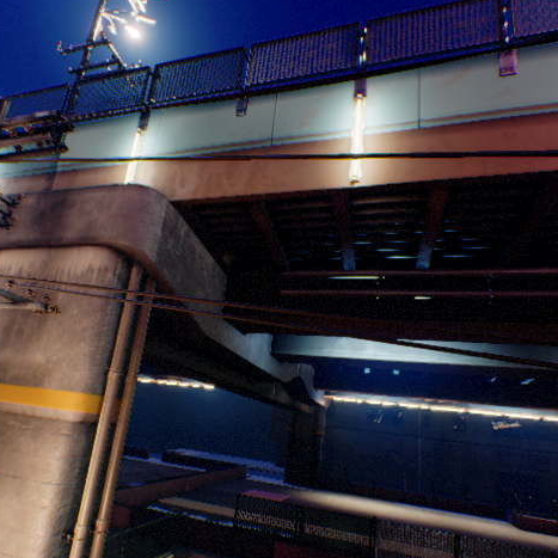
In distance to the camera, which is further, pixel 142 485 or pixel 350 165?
pixel 142 485

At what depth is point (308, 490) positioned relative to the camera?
3027 centimetres

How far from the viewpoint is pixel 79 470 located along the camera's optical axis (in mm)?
6228

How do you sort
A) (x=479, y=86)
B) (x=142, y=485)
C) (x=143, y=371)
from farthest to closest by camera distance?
(x=143, y=371) → (x=142, y=485) → (x=479, y=86)

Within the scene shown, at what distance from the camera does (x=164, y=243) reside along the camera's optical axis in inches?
314

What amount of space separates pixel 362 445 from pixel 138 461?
2445 centimetres

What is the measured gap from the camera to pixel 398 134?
24.8ft

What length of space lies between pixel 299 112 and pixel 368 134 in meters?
1.57

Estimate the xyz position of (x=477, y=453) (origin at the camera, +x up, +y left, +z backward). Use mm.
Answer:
(-18319, -20622, -39807)

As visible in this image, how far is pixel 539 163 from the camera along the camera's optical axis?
6.70 metres

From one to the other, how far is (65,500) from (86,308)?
10.9ft

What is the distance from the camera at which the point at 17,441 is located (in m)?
6.23

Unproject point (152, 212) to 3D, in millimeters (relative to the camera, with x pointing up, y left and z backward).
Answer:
(1319, 2558, -7687)

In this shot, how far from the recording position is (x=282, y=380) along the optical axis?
57.9ft

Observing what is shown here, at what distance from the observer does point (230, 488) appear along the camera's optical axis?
26.6 metres

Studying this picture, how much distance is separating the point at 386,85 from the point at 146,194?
16.9 ft

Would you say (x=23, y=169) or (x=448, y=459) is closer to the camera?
(x=23, y=169)

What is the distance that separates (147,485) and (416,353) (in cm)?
1569

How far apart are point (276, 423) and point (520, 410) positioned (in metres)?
26.5

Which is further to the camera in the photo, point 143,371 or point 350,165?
point 143,371

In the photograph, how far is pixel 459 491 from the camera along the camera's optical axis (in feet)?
131

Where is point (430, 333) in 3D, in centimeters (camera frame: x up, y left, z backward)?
(-153, -409, -1060)

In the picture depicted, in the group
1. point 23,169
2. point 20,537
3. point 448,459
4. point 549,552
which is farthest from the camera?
point 448,459
